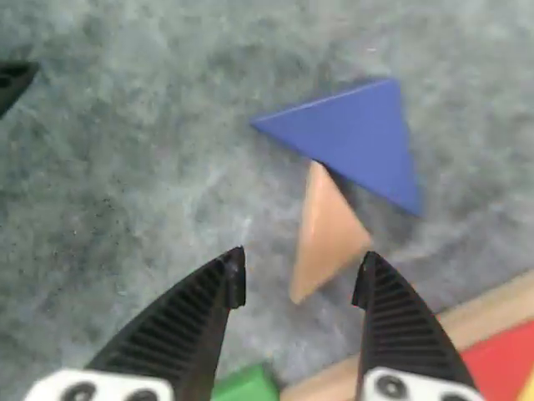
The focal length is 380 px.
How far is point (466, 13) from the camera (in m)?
0.120
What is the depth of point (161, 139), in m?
0.124
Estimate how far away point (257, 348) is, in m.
0.143
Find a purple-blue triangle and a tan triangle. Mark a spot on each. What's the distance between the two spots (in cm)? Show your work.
Purple-blue triangle: at (353, 131), depth: about 11.8 cm
Tan triangle: at (335, 237), depth: about 12.6 cm
Difference across the image: about 3.4 cm
Depth difference = 12.6 - 11.8 = 0.8 cm
Straight-line distance = sqrt(difference across the image^2 + depth difference^2) = sqrt(3.4^2 + 0.8^2) = 3.5 cm
